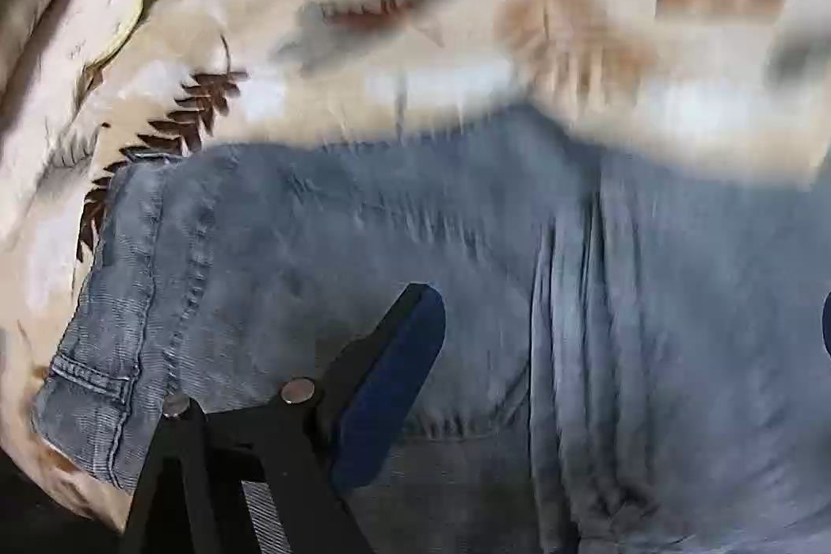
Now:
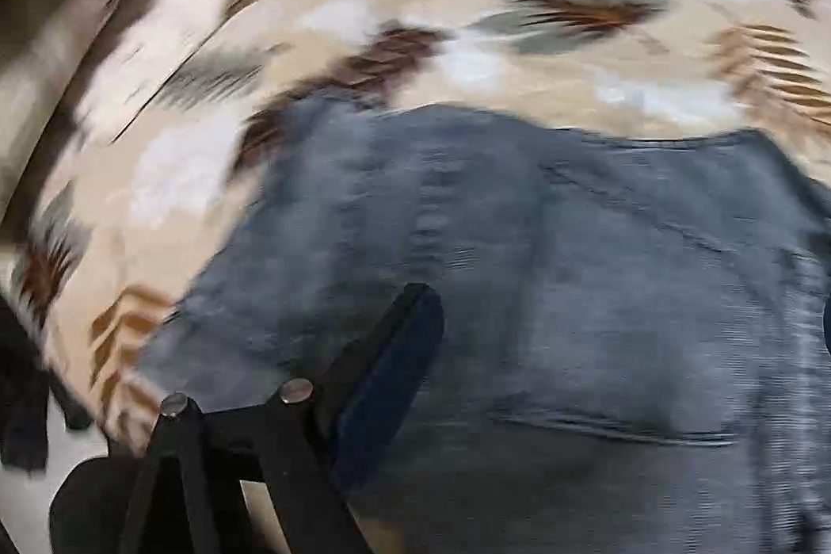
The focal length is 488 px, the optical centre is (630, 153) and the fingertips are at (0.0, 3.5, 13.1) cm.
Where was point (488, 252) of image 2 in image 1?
[246, 275]
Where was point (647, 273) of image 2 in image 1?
[393, 269]
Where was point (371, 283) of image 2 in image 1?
[169, 320]
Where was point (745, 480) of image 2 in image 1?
[509, 477]
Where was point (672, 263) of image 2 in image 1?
[420, 256]
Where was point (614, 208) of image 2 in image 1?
[354, 212]
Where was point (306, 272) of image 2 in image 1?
[124, 320]
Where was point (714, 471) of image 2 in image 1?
[470, 467]
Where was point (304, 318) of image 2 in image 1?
[125, 361]
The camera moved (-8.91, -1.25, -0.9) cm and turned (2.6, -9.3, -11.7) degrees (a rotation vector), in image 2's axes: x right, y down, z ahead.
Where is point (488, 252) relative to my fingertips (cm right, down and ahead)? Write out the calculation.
Same point in image 1: (246, 275)
Lens distortion: too large to triangulate
Depth ≈ 19.0 cm
Right of the camera ≈ -5.8 cm
Down from the camera ≈ 4.0 cm
From the fingertips = (right, down, depth) - fingertips = (-5.8, 4.0, 19.0) - (0.0, 3.5, 13.1) = (-5.8, 0.5, 5.9) cm
Would the fingertips close on that exact spot? no
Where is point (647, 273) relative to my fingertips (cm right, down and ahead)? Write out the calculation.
Same point in image 1: (393, 269)
Lens distortion: too large to triangulate
Depth ≈ 21.0 cm
Right of the camera ≈ 0.8 cm
Down from the camera ≈ 5.3 cm
From the fingertips = (right, down, depth) - fingertips = (0.8, 5.3, 21.0) - (0.0, 3.5, 13.1) = (0.8, 1.8, 7.9) cm
Would the fingertips close on that exact spot? no
